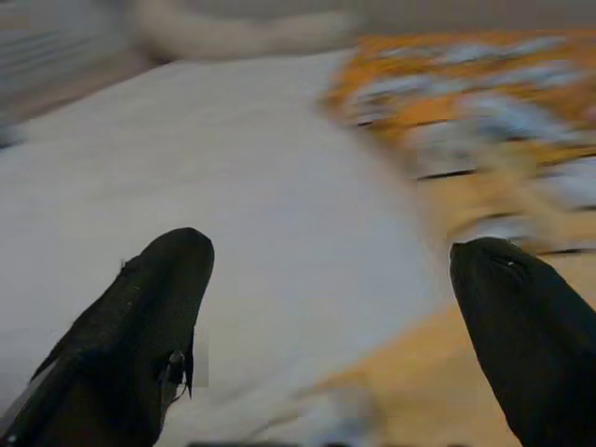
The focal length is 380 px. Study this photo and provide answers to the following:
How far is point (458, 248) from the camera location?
0.100 m

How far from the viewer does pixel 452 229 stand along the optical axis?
357mm

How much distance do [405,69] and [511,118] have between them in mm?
506

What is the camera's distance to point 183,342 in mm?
81

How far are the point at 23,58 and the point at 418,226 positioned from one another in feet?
3.680

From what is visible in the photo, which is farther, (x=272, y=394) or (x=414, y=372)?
(x=272, y=394)

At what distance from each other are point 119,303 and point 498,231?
335mm

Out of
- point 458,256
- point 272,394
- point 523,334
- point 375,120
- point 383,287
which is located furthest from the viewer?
point 375,120

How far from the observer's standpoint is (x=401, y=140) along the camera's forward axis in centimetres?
48.5

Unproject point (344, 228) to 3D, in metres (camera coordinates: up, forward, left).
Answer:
(-0.003, 0.445, -0.052)

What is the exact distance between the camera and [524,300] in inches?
2.75

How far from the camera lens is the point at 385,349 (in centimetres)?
27.7

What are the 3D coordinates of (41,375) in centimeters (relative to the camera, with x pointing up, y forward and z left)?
(-2.2, 5.6, 3.8)

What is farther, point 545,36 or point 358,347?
point 545,36

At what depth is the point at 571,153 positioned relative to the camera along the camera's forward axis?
1.376ft

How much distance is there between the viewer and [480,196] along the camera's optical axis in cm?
35.6

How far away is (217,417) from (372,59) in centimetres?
95.8

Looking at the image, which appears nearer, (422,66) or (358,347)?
(358,347)

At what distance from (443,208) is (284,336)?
19.8 cm

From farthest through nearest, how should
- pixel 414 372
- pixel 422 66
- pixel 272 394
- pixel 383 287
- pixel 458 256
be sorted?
pixel 422 66
pixel 383 287
pixel 272 394
pixel 414 372
pixel 458 256

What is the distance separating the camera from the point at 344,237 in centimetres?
43.2

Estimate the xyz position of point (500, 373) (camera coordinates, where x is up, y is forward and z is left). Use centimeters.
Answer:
(-3.1, 7.8, -4.2)

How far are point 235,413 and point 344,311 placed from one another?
0.124 metres
